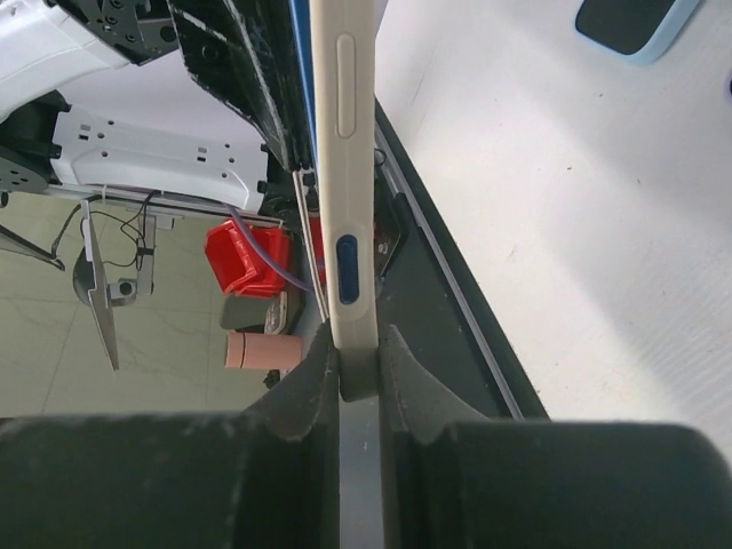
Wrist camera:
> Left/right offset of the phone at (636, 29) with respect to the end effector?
14.3 centimeters to the right
